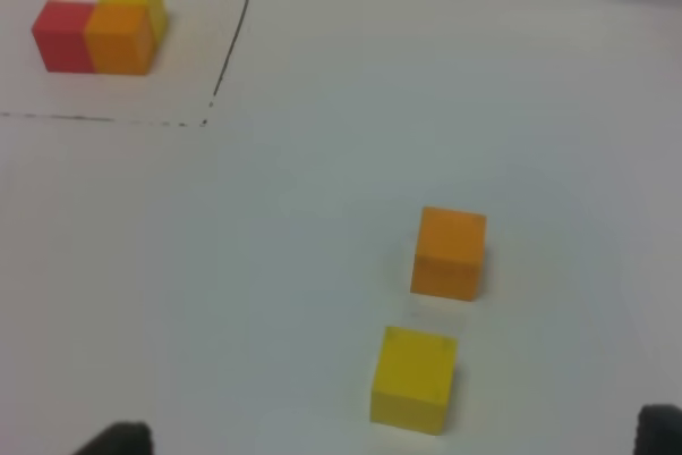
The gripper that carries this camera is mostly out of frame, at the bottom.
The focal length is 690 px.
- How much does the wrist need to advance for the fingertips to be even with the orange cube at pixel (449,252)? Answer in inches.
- The forward offset of the orange cube at pixel (449,252) from the gripper's fingertips along the approach axis is 11.3 inches.
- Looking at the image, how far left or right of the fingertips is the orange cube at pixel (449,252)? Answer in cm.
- The left/right displacement of the orange cube at pixel (449,252) relative to the tool tip is 5.7 centimeters to the right.
